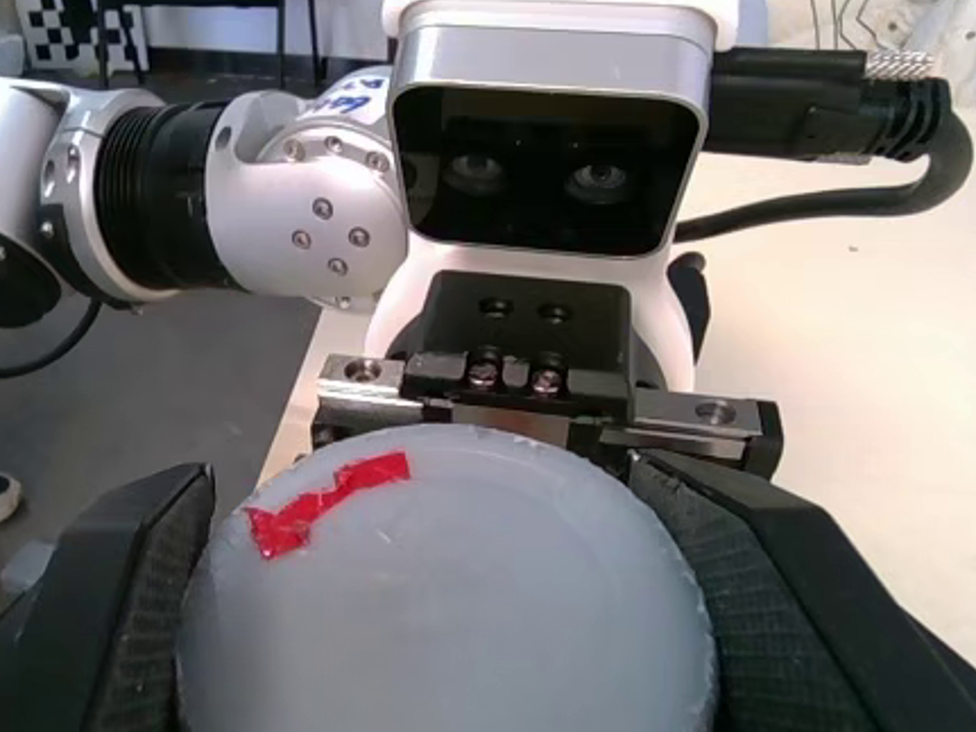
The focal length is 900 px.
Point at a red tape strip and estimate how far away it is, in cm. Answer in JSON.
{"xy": [281, 531], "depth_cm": 8.7}
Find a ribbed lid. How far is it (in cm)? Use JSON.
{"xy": [447, 699], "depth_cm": 7.4}
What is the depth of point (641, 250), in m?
0.154
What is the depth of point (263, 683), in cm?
7.6
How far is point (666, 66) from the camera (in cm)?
11.6
